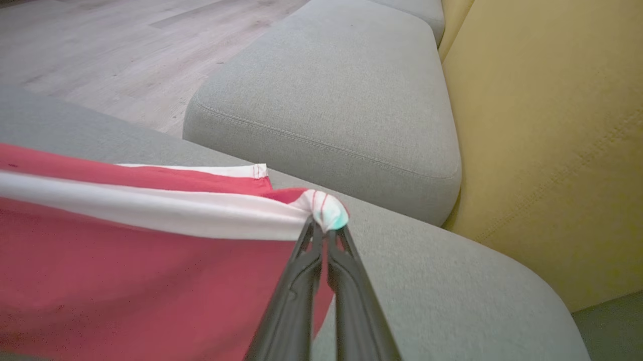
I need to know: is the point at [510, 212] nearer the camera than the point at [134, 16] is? Yes.
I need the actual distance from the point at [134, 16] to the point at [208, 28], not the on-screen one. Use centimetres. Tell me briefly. Around 43.8 centimeters, point to point.
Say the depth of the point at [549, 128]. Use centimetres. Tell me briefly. Roughly 32.8 centimeters.
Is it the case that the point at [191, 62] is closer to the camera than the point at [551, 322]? No.
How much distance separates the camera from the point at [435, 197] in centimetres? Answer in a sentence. The depth is 46.1 centimeters.
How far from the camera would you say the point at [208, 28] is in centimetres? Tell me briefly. 144.2 centimeters, roughly.
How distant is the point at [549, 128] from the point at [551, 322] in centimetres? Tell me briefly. About 25.1 centimeters apart.
